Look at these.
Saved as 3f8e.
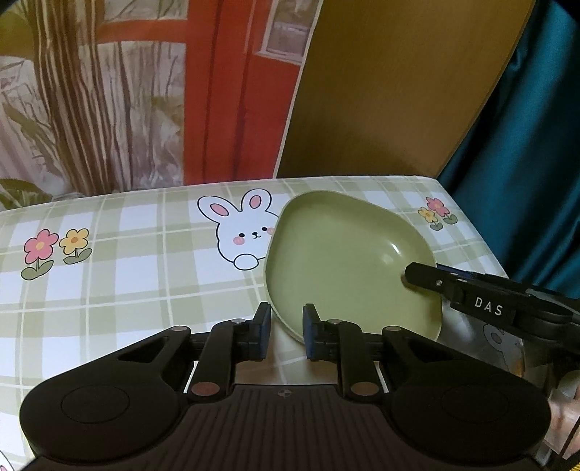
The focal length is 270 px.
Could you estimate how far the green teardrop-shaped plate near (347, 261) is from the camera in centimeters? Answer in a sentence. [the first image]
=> Seen from the camera, the green teardrop-shaped plate near (347, 261) lies at a depth of 21.9 centimetres.
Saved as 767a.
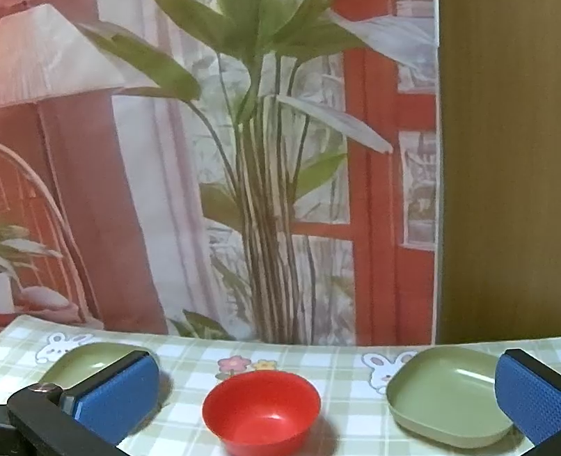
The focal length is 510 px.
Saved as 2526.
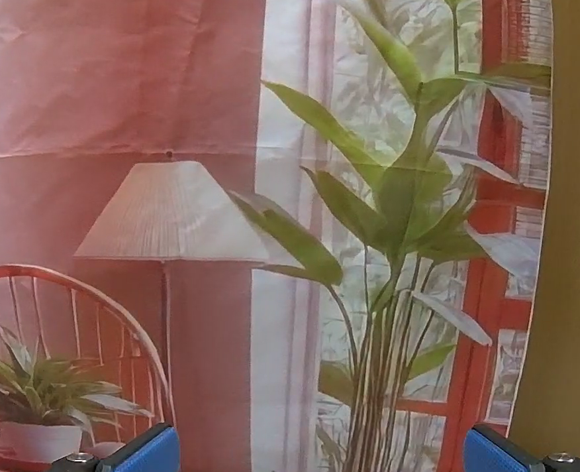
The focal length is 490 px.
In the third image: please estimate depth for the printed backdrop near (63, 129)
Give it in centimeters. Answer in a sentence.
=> The printed backdrop near (63, 129) appears at a camera distance of 56.0 centimetres.
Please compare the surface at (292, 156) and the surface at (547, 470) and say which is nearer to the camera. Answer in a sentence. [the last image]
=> Of the surface at (292, 156) and the surface at (547, 470), the one in front from the camera's view is the surface at (547, 470).
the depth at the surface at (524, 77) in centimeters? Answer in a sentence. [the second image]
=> The surface at (524, 77) has a depth from the camera of 56.1 centimetres.
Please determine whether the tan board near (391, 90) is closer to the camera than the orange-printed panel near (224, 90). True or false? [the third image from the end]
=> False
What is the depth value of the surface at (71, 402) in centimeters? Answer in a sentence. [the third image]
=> The surface at (71, 402) has a depth from the camera of 64.4 centimetres.
